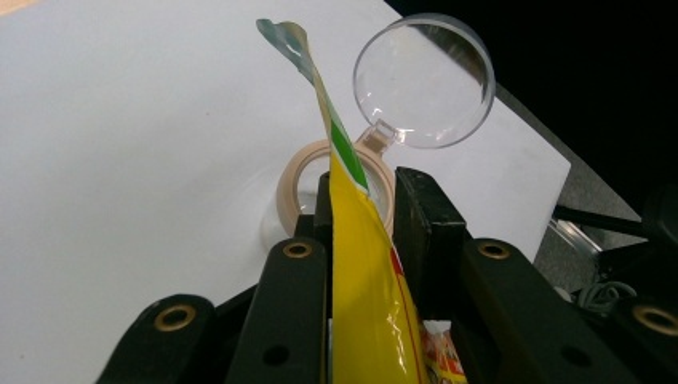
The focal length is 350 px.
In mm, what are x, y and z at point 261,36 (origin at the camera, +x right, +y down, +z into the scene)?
(-80, -161, 356)

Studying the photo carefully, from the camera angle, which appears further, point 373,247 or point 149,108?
point 149,108

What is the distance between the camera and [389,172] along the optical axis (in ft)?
0.772

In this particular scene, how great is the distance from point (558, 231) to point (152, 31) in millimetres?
1520

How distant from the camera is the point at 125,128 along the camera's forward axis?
0.911 ft

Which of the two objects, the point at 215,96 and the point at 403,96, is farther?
the point at 215,96

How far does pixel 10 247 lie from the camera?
225 millimetres

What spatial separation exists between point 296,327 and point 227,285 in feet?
0.740

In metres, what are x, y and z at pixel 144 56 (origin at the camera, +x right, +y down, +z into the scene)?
(-0.173, -0.120, 0.306)

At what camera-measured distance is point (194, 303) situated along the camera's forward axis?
63mm

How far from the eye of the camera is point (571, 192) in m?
1.491

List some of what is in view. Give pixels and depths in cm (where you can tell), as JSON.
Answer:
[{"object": "yellow snack bag", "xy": [363, 272], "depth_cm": 8.0}, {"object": "clear round plastic lid", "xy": [424, 82]}]

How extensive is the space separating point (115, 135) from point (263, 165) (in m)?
0.117

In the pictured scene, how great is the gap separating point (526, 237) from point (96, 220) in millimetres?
401

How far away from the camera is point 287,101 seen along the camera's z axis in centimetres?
33.8

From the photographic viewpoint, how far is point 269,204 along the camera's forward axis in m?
0.295

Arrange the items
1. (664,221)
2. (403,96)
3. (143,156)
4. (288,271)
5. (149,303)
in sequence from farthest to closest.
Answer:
(664,221)
(143,156)
(149,303)
(403,96)
(288,271)

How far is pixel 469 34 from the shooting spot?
0.169m
